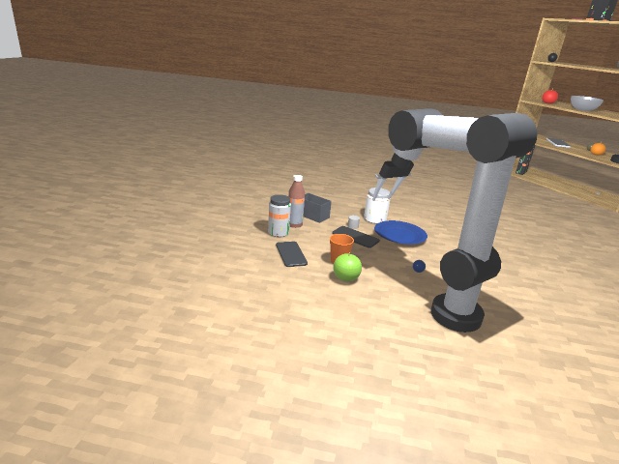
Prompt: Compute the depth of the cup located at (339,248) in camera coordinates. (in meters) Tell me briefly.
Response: It's about 1.27 metres away.

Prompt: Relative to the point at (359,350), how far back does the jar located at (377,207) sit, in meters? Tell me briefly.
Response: About 0.60 metres further away.

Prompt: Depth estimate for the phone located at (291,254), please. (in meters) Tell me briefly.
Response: The phone located at (291,254) sits about 1.33 metres away.

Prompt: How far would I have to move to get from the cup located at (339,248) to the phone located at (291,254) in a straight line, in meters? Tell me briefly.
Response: They're about 0.16 metres apart.

